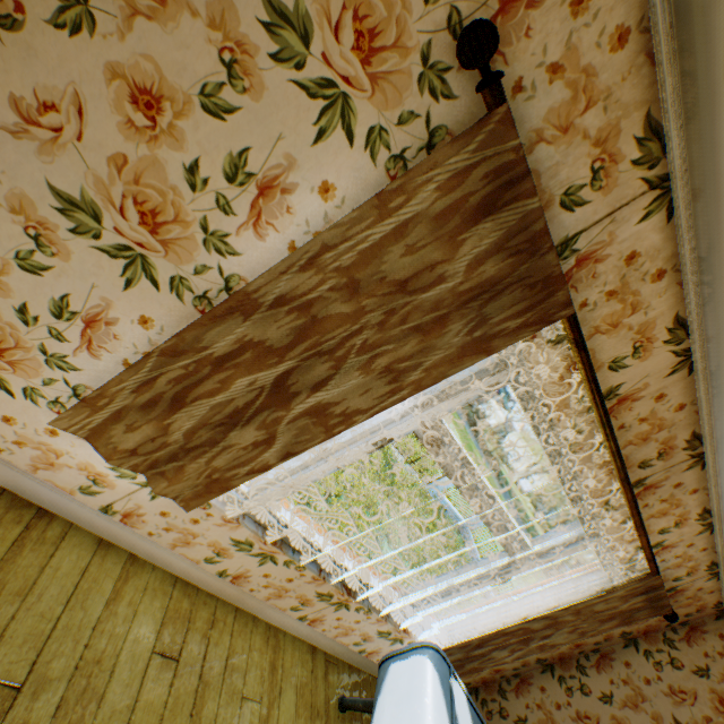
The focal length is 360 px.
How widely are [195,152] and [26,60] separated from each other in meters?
0.42

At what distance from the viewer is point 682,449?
6.47 ft

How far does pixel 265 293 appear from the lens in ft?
3.94

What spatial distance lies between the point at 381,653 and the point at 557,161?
373 centimetres

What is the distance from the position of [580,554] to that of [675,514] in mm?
66932

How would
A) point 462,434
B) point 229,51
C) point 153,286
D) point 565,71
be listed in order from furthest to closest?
point 462,434 → point 153,286 → point 565,71 → point 229,51

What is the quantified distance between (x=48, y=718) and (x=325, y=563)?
4.55 feet

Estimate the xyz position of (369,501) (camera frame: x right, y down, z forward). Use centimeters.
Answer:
(31, 588, 1523)

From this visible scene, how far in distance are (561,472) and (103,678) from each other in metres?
2.54

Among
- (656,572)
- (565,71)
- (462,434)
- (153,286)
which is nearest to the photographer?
(565,71)

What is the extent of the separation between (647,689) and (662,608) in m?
1.01

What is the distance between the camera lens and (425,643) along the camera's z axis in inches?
103

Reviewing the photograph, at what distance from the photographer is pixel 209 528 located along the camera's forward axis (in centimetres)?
200

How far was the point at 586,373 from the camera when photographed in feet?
4.87

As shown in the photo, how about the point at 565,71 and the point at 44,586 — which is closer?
the point at 565,71

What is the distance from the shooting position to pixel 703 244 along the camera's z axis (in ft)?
4.25

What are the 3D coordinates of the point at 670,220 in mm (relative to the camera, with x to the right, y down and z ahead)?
(1093, -503, 1283)

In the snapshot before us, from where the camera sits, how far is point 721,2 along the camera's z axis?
0.92m

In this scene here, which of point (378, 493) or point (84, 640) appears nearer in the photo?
point (84, 640)

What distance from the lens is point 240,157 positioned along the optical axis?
3.53 ft

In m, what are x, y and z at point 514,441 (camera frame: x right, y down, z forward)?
(26.45, 13.87, 62.94)

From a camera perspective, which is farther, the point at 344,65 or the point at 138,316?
the point at 138,316

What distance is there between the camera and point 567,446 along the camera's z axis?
1.89 metres
